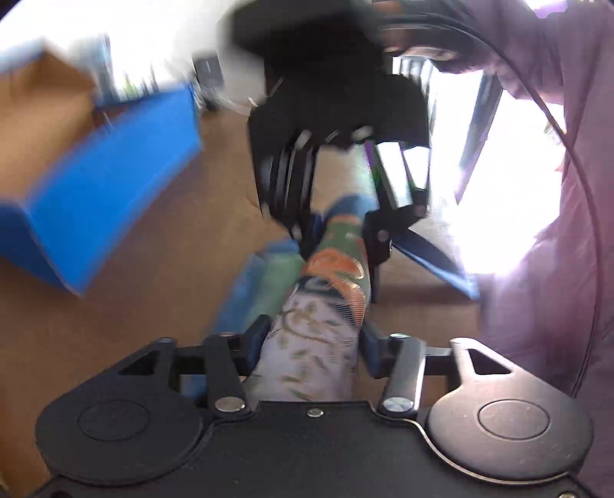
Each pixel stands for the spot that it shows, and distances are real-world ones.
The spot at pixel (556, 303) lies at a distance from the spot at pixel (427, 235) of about 191 mm.
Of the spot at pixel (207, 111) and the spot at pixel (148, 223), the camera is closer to the spot at pixel (148, 223).
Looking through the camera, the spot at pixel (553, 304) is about 240 mm away.
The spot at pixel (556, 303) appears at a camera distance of 236 mm.
